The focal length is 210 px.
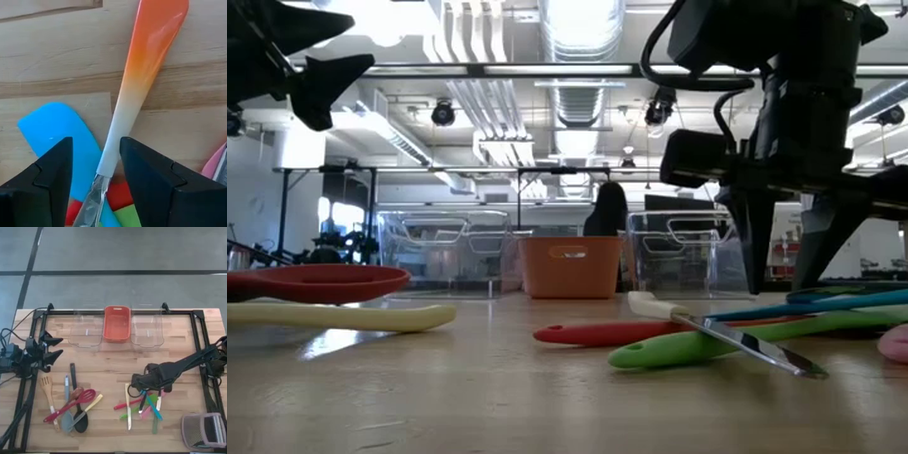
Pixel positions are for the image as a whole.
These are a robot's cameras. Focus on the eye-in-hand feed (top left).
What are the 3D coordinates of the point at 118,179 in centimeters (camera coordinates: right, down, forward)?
(0.2, 4.1, 13.1)

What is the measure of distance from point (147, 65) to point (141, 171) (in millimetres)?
52

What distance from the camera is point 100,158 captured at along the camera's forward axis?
12.5cm

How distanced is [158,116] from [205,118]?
0.080ft

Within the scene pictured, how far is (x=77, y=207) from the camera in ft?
0.44

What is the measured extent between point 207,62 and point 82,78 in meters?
0.06

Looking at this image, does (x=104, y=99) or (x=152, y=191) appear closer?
(x=152, y=191)

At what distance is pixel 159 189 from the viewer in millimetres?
73

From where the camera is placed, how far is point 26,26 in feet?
0.34

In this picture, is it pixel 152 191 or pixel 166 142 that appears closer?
pixel 152 191

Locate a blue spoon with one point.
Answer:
(63, 134)

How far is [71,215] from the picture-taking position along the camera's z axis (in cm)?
13.7

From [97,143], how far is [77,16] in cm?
7.2

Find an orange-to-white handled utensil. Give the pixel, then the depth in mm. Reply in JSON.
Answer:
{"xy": [138, 82], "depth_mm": 109}

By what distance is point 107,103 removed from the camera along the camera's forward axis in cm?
11.8

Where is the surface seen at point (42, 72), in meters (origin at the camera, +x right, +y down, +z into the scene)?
(-0.041, -0.023, 0.113)

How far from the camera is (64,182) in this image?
0.08 metres

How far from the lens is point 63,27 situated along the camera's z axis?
0.10m

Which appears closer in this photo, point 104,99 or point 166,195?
point 166,195
